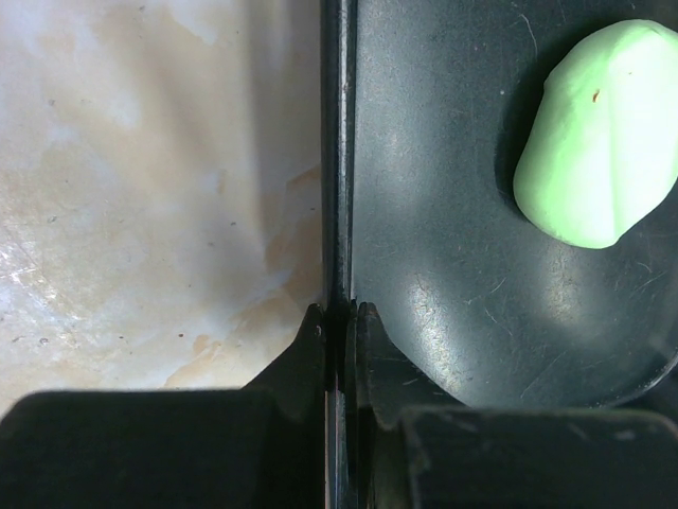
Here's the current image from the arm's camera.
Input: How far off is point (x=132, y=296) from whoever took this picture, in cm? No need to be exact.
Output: It's roughly 13 cm from the lens.
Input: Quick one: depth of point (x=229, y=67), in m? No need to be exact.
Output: Estimated at 0.11 m.
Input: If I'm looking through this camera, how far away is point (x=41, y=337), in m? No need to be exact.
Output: 0.12 m, roughly.
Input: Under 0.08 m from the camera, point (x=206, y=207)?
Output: No
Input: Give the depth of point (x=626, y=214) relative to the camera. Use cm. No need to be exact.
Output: Depth: 16 cm.
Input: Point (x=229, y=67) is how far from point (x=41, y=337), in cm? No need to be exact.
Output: They're about 9 cm apart.
